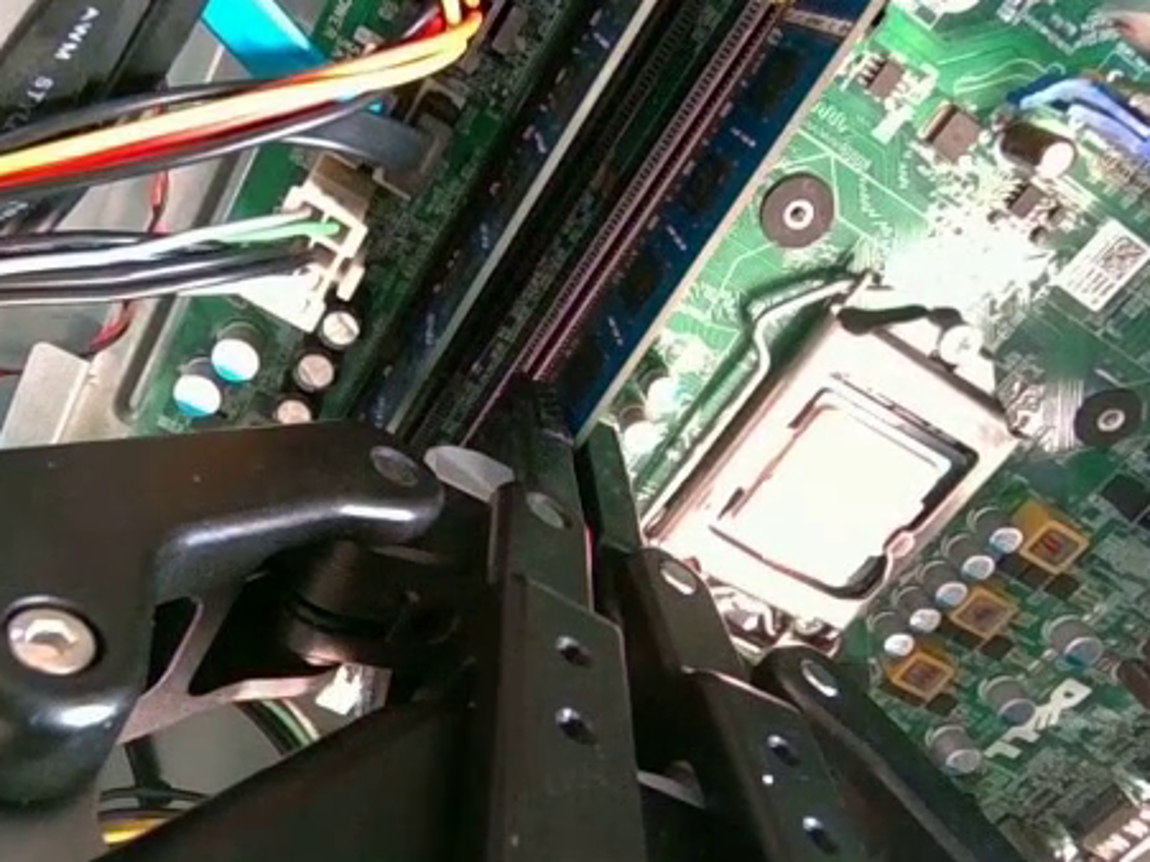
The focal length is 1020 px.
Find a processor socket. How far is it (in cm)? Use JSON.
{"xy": [865, 445], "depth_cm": 18.1}
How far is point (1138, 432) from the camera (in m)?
0.186
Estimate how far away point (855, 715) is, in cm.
11.9
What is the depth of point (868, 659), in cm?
21.2
